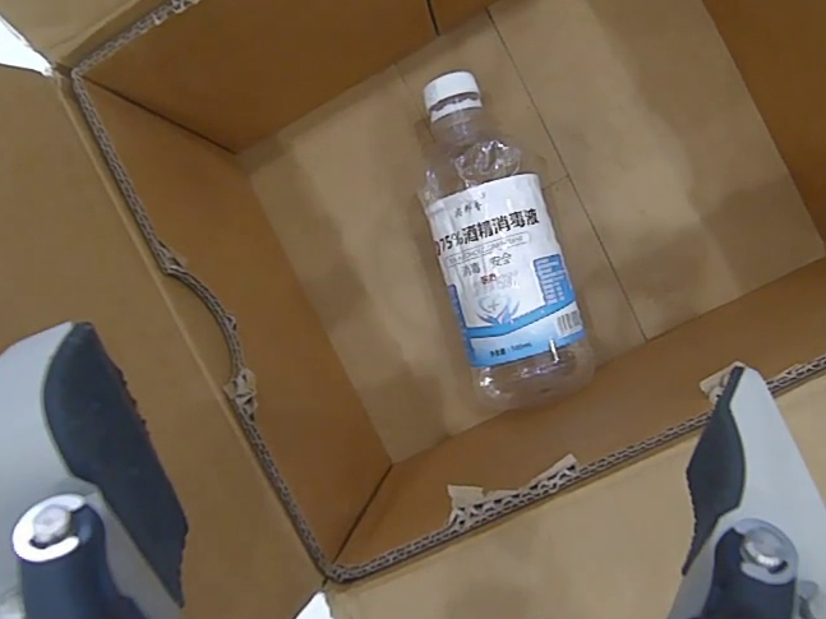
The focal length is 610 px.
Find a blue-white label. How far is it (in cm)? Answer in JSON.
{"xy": [502, 264], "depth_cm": 30.9}
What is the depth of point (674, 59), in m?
0.351
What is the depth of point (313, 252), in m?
0.385
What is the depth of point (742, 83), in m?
0.348
